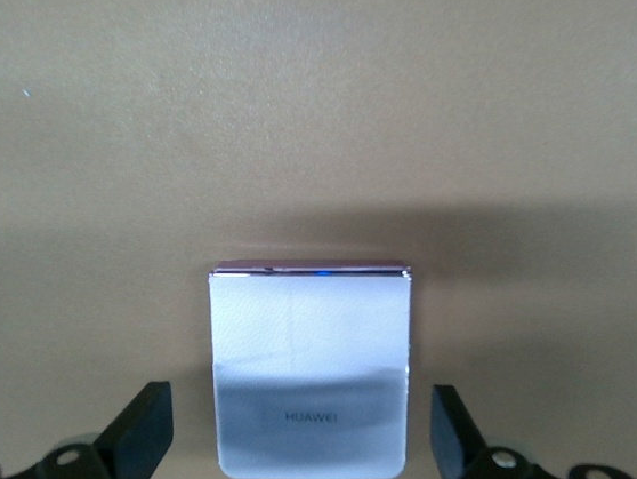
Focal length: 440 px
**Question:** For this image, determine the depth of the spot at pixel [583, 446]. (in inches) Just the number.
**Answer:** 6.9

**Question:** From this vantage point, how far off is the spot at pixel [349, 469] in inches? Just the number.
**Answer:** 6.5

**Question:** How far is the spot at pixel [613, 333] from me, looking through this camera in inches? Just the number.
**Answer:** 6.6

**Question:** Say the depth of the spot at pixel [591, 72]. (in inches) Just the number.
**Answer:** 6.0

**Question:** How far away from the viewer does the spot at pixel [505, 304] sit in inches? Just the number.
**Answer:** 6.7

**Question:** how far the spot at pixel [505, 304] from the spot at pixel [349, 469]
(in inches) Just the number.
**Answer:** 3.4

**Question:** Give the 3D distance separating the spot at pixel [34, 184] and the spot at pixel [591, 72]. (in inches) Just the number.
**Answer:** 8.4

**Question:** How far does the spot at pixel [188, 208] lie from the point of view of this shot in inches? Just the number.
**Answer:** 6.8

